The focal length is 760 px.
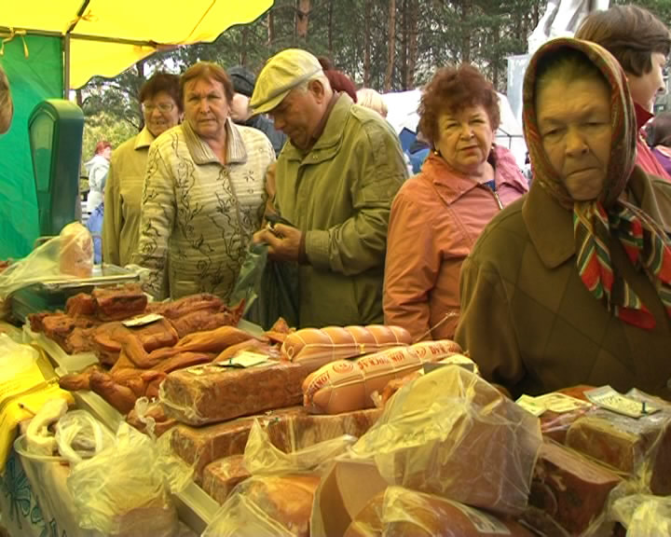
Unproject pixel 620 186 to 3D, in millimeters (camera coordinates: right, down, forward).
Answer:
(548, -157, 1466)

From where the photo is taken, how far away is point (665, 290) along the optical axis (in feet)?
4.74

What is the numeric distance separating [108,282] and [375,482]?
77.3 inches

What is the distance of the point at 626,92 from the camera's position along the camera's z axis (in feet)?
4.65

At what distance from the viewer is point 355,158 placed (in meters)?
2.95

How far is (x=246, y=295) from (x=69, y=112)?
1.07 meters

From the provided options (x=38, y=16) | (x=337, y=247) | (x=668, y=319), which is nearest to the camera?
(x=668, y=319)

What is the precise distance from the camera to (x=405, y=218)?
8.57 ft

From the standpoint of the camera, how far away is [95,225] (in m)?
8.20

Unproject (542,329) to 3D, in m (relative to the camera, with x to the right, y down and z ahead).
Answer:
(0.42, 0.13, 1.56)

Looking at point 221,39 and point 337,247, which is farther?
point 221,39

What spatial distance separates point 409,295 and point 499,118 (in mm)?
739

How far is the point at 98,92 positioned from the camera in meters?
10.2

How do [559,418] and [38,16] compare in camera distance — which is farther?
[38,16]

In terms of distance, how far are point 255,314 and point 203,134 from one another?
3.10 feet

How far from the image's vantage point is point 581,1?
3570 mm

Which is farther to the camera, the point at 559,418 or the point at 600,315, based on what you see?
the point at 600,315

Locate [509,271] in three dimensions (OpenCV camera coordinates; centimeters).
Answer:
(36, 1, 160)

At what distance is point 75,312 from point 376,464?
5.77 ft

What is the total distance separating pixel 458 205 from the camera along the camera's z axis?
262 cm

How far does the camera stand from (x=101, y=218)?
8195 millimetres

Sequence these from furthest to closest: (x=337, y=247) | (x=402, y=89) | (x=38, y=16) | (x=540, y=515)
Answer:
1. (x=402, y=89)
2. (x=38, y=16)
3. (x=337, y=247)
4. (x=540, y=515)

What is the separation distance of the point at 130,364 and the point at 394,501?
1326 millimetres
